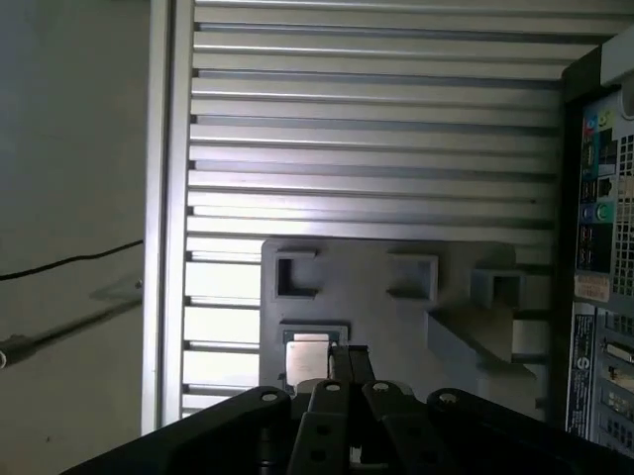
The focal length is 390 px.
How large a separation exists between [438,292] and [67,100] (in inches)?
51.66

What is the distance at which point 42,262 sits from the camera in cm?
119.9

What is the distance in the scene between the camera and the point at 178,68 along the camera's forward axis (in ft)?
1.108

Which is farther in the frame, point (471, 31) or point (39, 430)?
point (39, 430)

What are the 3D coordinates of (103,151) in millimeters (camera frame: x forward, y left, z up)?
(1193, 659, 278)

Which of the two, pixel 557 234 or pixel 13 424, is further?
pixel 13 424

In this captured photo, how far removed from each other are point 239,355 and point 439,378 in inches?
6.89

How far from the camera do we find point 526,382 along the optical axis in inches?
7.71

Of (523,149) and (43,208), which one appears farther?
(43,208)

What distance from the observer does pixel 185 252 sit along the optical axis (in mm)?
343

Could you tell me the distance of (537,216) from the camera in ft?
1.098

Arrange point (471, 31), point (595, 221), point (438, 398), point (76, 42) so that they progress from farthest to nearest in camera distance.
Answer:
point (76, 42), point (471, 31), point (595, 221), point (438, 398)

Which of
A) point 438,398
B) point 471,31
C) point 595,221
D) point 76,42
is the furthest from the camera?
point 76,42

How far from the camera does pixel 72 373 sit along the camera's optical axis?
3.982 ft

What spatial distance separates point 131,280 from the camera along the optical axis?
3.922 ft

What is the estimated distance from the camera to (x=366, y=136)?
33.5 centimetres

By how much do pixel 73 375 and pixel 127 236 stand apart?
47.3cm

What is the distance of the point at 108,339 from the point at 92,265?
236 millimetres

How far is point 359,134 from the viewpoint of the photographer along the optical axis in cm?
33.6

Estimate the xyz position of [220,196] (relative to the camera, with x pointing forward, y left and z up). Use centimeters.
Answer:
(33.9, 8.5, 4.0)

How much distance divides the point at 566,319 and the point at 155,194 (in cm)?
36.4

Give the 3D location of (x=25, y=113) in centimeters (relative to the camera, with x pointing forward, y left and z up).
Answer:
(119.0, 90.0, 39.7)

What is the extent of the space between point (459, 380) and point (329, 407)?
0.573ft
